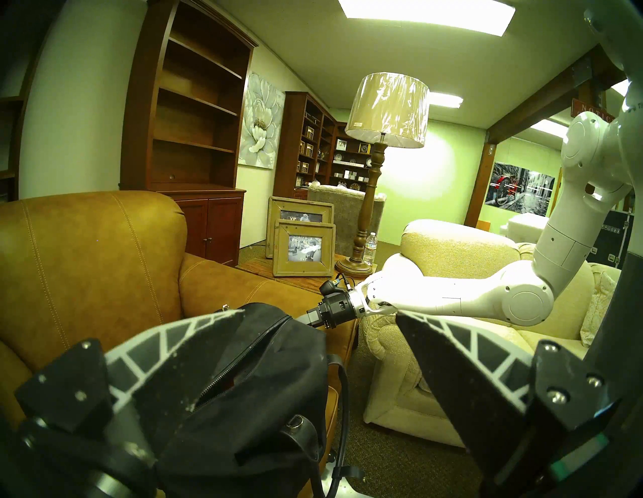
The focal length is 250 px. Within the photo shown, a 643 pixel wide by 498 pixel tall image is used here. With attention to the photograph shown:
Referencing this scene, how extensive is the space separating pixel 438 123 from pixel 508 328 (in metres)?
4.325

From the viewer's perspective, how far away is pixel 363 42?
222.3 centimetres

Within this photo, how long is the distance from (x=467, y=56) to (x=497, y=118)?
1.979m

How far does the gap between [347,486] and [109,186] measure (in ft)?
6.851

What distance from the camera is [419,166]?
14.929 feet

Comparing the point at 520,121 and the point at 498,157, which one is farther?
the point at 498,157

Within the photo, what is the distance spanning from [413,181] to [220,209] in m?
3.874

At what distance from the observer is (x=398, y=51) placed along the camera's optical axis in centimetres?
227.7

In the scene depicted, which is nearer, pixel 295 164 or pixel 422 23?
pixel 422 23

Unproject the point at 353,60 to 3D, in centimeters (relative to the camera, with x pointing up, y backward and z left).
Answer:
(225.8, -269.7, -40.1)

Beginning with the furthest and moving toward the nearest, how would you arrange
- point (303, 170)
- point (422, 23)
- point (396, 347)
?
point (303, 170) → point (422, 23) → point (396, 347)

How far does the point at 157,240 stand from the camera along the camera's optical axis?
0.754m

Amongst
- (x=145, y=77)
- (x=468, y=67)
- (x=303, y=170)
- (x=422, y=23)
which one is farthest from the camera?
(x=303, y=170)

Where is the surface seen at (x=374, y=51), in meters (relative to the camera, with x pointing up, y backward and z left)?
(2.131, -2.374, -0.589)

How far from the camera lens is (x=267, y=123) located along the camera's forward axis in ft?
9.856

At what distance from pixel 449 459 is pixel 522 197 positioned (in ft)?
15.955

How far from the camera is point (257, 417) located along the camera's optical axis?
283 millimetres

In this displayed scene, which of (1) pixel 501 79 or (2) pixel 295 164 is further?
(2) pixel 295 164

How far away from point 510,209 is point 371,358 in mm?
4410

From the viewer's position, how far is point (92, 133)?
1209 millimetres

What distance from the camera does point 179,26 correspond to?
1383mm

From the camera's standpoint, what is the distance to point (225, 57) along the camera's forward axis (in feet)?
6.382

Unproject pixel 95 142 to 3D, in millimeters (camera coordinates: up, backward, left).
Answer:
(656, -1251, 1405)
